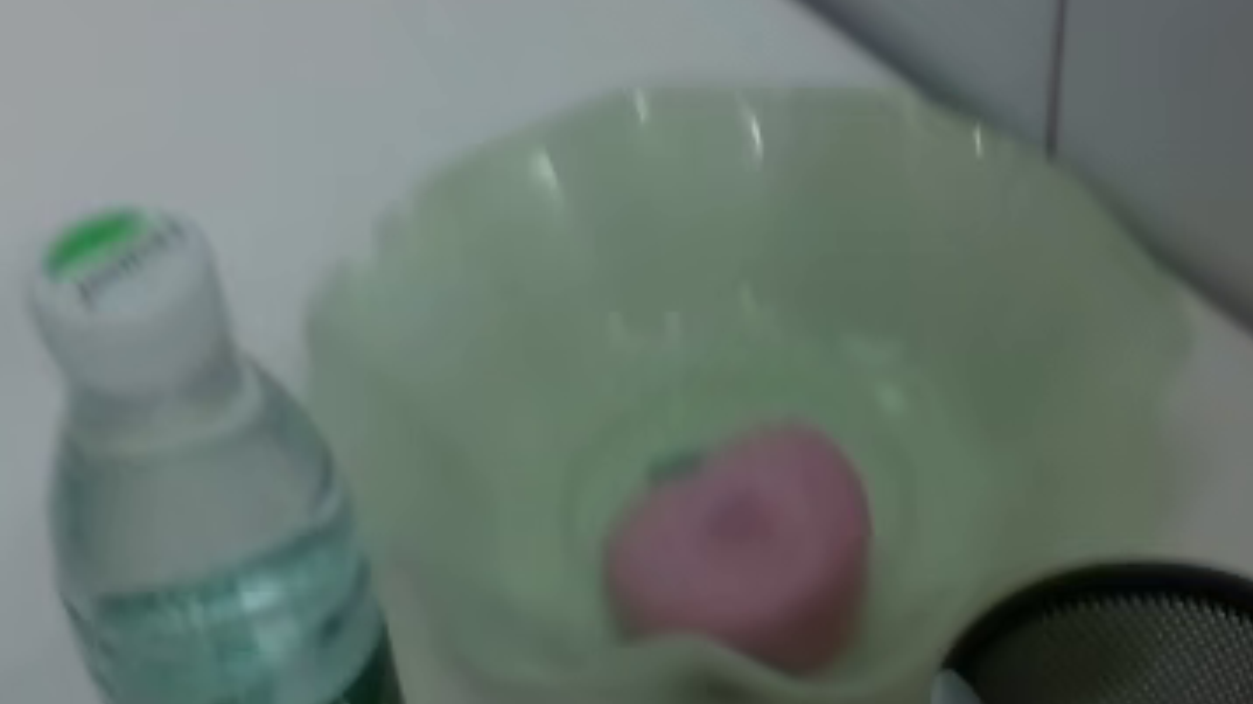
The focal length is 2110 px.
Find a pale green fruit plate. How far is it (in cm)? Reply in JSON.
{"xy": [659, 271], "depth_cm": 59.8}
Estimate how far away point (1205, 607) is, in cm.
39.8
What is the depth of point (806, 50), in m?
0.701
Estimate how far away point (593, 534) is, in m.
0.552
